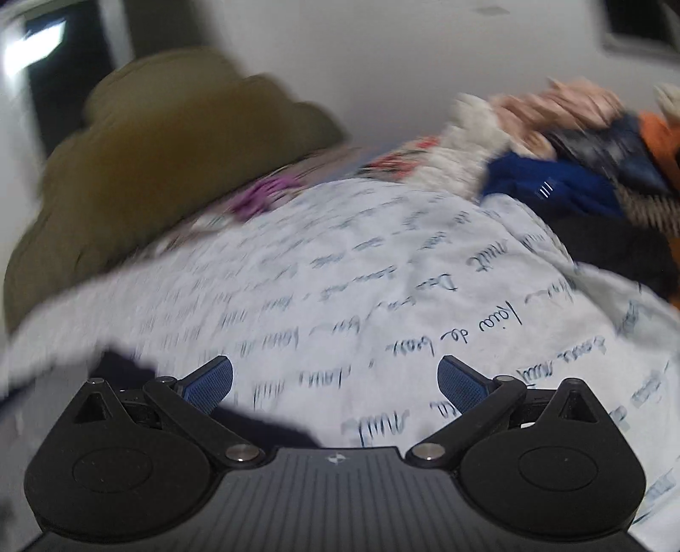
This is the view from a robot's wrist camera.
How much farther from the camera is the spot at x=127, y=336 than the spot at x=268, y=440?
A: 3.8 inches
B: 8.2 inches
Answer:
B
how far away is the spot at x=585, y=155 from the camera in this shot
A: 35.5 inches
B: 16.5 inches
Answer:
B
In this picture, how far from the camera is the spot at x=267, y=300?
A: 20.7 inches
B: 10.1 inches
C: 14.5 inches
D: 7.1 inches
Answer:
C
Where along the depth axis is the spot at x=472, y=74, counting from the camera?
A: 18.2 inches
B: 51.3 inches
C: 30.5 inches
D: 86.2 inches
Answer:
B
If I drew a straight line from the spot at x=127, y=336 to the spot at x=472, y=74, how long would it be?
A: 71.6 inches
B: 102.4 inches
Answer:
A
